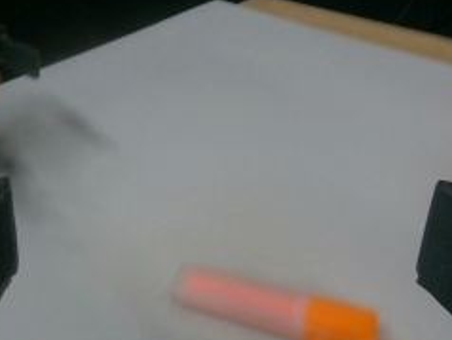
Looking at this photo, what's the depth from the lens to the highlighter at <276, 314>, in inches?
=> 8.8 in.
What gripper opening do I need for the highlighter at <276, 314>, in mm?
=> 25 mm.
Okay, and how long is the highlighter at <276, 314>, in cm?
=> 11.0 cm.
